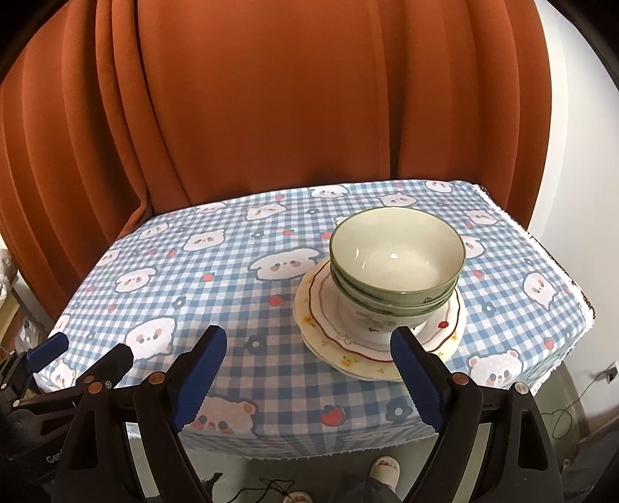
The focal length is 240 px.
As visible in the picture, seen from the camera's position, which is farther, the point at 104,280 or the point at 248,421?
the point at 104,280

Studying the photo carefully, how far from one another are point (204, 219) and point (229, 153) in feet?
0.633

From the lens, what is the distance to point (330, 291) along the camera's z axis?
283mm

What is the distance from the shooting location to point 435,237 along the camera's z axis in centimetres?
21.9

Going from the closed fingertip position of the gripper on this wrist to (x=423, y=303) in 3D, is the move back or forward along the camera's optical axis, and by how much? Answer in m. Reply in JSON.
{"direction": "forward", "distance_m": 0.040}

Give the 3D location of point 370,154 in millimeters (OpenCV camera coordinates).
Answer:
(173, -307, 594)

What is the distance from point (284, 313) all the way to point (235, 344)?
0.262 ft

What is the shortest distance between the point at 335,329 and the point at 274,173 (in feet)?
1.708

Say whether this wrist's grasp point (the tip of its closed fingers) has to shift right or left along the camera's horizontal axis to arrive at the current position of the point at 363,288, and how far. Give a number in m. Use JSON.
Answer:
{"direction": "right", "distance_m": 0.041}

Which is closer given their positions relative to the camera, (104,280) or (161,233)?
(104,280)

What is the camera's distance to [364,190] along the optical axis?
0.622 metres

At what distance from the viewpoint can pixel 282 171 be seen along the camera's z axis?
0.622 metres

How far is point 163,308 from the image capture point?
0.340m

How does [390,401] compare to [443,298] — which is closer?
[443,298]

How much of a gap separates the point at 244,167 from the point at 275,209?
165mm

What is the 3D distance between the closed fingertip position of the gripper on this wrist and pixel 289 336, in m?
0.171

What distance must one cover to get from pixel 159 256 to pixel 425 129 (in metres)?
0.769

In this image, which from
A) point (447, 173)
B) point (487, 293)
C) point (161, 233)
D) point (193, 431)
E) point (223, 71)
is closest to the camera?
point (193, 431)

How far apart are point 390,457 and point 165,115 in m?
1.327

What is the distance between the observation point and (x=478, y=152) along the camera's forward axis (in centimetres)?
56.6

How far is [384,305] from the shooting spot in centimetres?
17.2

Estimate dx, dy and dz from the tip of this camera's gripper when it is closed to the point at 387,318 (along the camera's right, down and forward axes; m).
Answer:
(0.063, 0.006, 0.051)

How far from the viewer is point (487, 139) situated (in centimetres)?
50.0

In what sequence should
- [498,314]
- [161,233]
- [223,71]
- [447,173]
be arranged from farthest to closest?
[447,173]
[161,233]
[223,71]
[498,314]

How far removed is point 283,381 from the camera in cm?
24.1

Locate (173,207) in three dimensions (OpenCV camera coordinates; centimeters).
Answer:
(-41.8, -18.2, 64.5)

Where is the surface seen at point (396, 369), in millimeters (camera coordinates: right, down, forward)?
(81, 95, 192)
